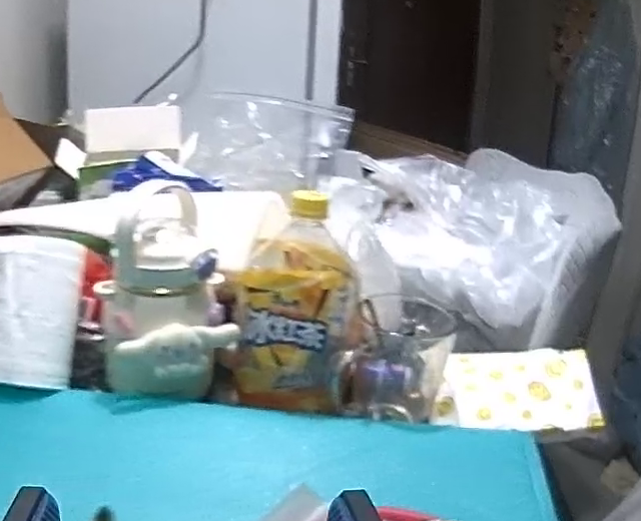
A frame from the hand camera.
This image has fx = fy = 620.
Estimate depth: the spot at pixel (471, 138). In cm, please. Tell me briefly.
That's 391.7 centimetres.
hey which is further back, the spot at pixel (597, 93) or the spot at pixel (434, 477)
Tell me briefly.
The spot at pixel (597, 93).
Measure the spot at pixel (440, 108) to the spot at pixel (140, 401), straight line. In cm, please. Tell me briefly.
Roughly 369.0 centimetres.
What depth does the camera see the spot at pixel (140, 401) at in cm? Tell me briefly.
Looks like 48.4 centimetres.
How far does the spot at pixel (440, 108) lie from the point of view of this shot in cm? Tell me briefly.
Depth: 388.0 centimetres.
